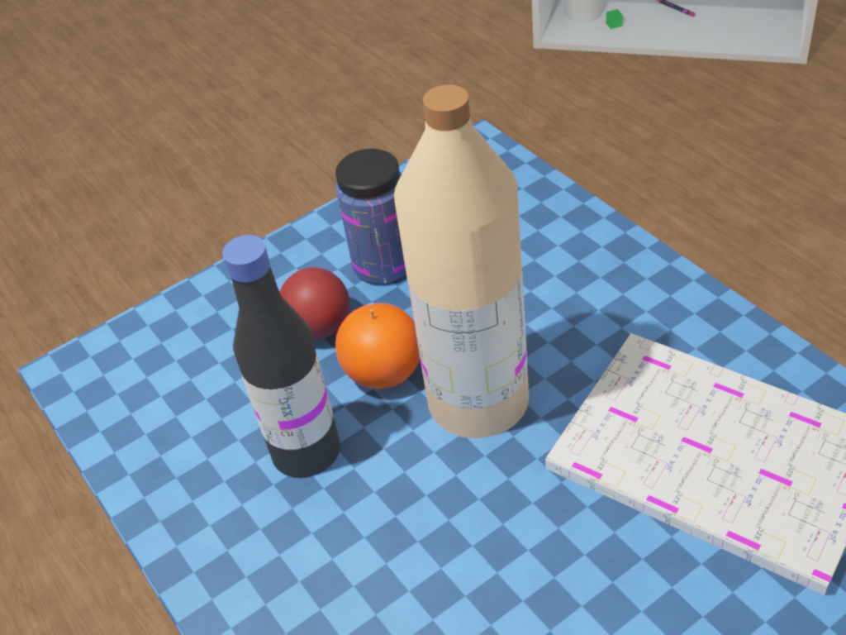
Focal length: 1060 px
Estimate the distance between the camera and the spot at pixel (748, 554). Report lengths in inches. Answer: Approximately 30.6 inches.
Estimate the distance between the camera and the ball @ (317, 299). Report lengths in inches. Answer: Approximately 37.0 inches.
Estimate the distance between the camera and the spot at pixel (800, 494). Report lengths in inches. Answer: Approximately 31.6 inches.
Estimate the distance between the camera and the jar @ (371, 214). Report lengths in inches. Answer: Approximately 37.8 inches.
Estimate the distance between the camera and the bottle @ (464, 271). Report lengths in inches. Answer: Approximately 29.5 inches.
